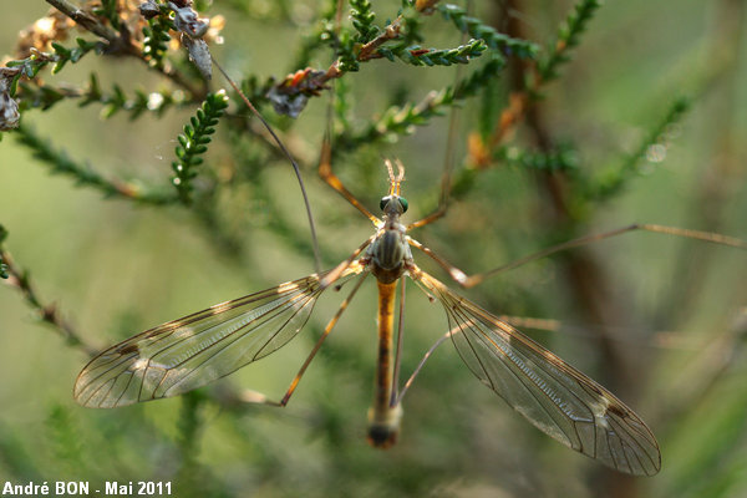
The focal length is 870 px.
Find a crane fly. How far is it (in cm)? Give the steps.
Pixel: (387, 262)
Edge pixels: (103, 351), (646, 426)
Size in the image = √((646 - 103)² + (426 - 351)²) = 548 px
Real size ≈ 3.3 cm
Depth = focal length × real size / size in the image = 870 × 3.3 / 548 = 5.2 cm
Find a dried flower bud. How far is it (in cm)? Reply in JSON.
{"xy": [199, 55], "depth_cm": 4.3}
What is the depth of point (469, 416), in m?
0.071
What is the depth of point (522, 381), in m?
0.054
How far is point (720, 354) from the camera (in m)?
0.067
